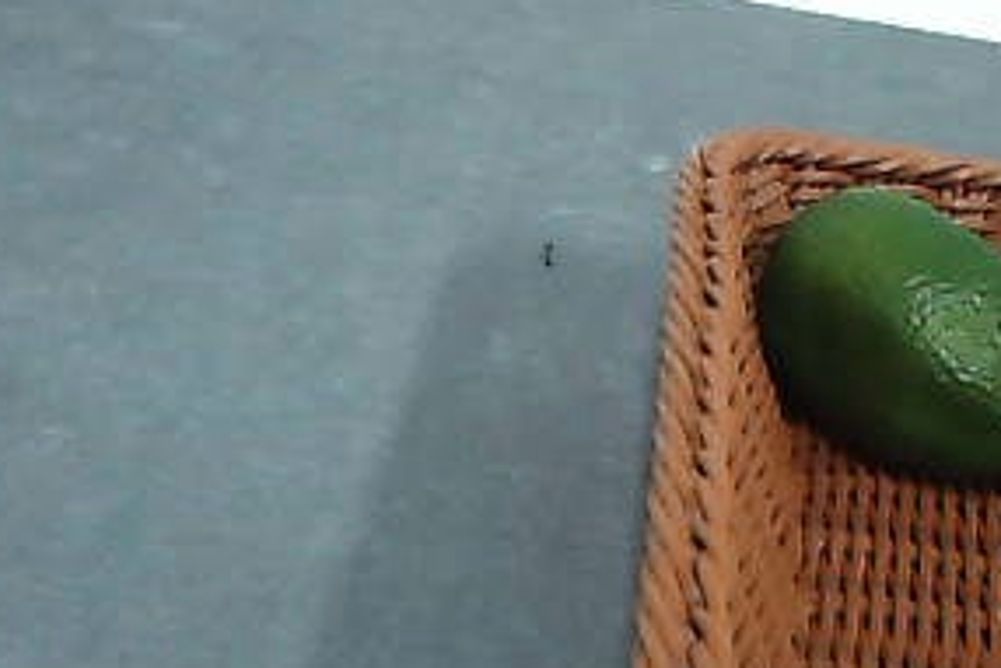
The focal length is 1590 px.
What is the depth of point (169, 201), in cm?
46.0
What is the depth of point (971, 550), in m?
0.358
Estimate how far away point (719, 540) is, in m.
0.253
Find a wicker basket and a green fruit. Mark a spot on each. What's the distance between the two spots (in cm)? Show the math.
Wicker basket: at (813, 585), depth ≈ 33.6 cm
Green fruit: at (908, 334), depth ≈ 35.4 cm
Offset across the image ≈ 5.8 cm
Depth offset = 35.4 − 33.6 = 1.8 cm
Total distance = √(offset across the image² + depth offset²) = √(5.8² + 1.8²) = 6.1 cm
